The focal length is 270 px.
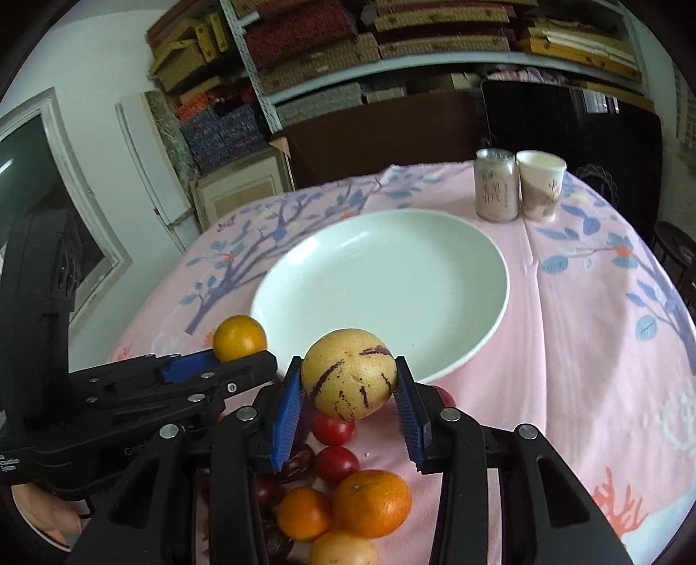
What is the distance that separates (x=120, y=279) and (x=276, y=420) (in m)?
1.40

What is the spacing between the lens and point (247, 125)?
1.09 meters

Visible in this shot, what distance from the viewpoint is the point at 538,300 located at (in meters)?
0.21

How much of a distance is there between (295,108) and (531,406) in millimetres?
1302

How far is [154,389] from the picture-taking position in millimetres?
87

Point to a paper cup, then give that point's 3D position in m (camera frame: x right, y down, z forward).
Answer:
(540, 185), at (0.239, -0.139, 0.251)

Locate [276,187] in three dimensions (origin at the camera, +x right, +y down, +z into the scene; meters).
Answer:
(-0.337, -0.500, 1.133)

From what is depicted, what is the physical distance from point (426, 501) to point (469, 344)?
11.4 cm

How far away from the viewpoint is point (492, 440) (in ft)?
0.21

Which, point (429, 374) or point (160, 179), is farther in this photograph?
point (160, 179)

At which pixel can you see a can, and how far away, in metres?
[497,186], 0.281 metres

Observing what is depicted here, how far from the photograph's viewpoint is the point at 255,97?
1002 millimetres

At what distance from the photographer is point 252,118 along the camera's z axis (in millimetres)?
1059

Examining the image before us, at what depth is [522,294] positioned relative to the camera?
223 mm

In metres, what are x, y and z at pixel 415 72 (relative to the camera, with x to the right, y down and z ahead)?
(0.276, -0.945, 0.809)

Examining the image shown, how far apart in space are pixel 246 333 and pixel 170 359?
0.185 feet

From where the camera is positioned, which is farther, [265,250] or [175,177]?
[175,177]

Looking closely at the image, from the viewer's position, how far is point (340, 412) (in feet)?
0.31

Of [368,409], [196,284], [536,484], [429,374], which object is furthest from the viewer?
[196,284]
